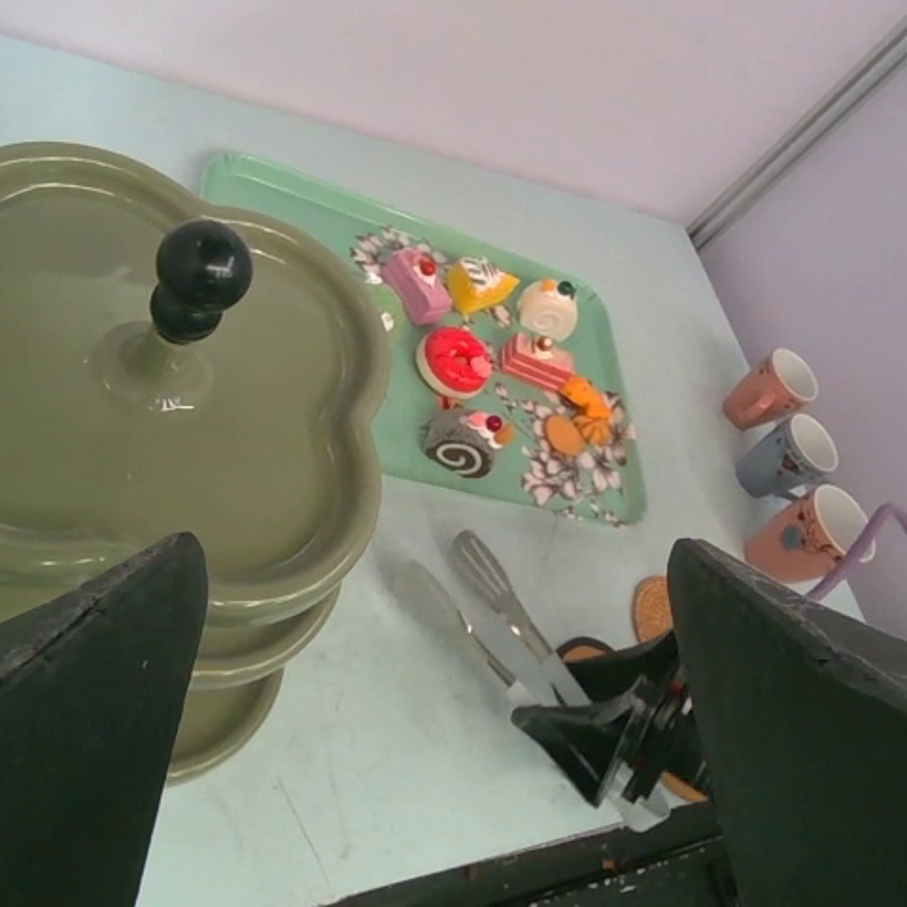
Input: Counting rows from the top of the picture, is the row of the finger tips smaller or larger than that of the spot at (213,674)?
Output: smaller
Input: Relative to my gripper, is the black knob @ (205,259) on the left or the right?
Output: left
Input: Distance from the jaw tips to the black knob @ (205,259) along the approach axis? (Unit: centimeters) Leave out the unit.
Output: 12.3
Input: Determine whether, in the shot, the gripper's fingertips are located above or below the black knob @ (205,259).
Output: below
